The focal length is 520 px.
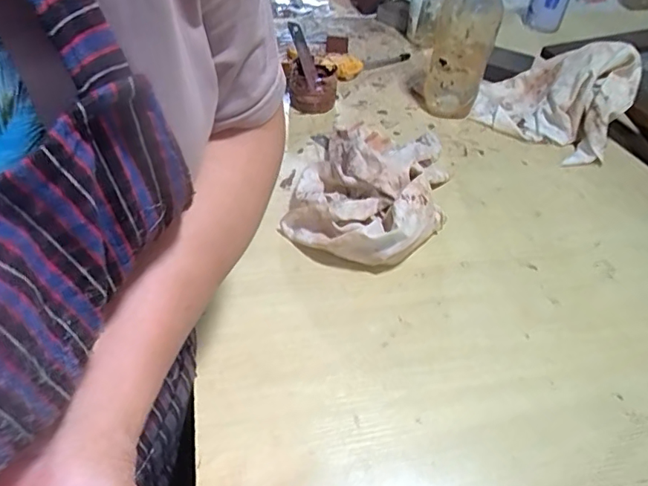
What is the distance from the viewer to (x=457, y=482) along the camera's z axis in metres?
0.362

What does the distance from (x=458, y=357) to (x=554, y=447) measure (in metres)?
0.096

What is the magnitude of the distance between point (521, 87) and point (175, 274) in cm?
64.7

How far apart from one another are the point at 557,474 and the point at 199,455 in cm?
25.8

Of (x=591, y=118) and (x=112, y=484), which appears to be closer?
(x=112, y=484)

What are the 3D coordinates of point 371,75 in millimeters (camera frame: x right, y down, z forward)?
(71, -252, 777)

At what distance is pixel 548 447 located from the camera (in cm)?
38.6

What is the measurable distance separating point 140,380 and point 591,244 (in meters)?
0.454

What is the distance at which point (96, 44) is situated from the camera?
17.7 cm

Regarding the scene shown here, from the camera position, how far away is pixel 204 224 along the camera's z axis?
29.1 centimetres

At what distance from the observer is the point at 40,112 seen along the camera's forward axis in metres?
0.183

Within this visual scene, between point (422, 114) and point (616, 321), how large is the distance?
1.227 ft

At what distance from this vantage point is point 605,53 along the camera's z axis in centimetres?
66.7

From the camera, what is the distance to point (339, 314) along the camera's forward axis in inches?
18.23

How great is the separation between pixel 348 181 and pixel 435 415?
0.246 metres

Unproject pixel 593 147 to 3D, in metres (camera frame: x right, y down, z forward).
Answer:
(0.329, -0.117, 0.631)

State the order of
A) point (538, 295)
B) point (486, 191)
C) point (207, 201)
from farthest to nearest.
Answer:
point (486, 191) > point (538, 295) > point (207, 201)

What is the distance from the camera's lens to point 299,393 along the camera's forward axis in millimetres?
406

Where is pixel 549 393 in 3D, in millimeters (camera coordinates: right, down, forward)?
(182, 121, 416)

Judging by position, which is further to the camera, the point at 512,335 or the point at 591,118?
the point at 591,118

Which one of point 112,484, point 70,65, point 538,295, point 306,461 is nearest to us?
point 70,65

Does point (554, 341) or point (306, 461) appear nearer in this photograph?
point (306, 461)

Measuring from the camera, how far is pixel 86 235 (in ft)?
0.645
